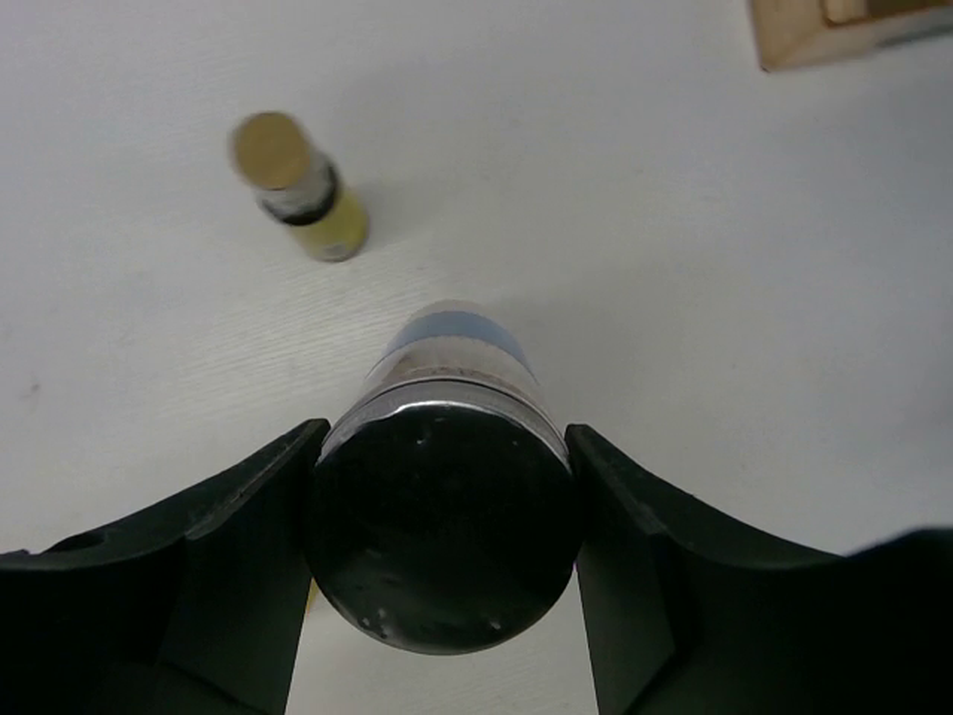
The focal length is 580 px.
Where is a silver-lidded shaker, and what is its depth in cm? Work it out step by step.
Location: (444, 516)
Edge pixels: (341, 418), (571, 572)
Span in the image = √((571 − 341)² + (572 − 418)²) = 277 px
Real span ≈ 5.4 cm
Depth = focal length × real span / span in the image = 580 × 5.4 / 277 = 11.3 cm
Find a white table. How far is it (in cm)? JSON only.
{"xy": [669, 268], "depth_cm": 37.4}
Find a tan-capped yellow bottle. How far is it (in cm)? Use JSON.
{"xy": [306, 201], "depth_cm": 23.0}
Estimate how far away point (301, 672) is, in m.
0.365
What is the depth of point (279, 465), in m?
0.109
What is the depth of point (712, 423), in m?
0.383
